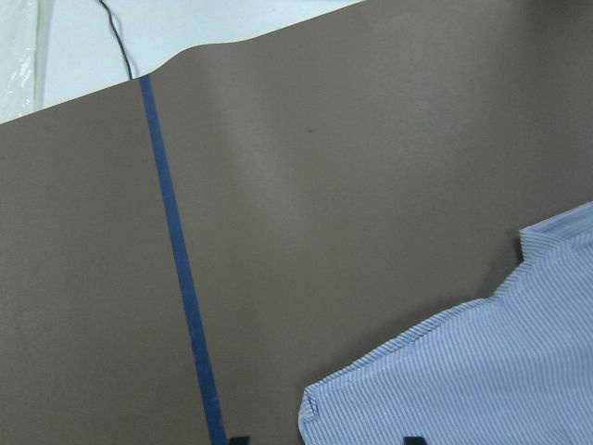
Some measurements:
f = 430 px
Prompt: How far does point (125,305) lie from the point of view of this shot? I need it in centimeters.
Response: 30.3 cm

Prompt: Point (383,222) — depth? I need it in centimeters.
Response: 30.3 cm

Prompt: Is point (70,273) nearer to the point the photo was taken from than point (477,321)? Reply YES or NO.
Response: NO

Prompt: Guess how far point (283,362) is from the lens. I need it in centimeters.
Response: 27.4 cm

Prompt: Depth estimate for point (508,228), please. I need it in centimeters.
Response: 29.1 cm

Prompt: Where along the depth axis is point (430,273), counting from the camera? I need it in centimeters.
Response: 28.5 cm

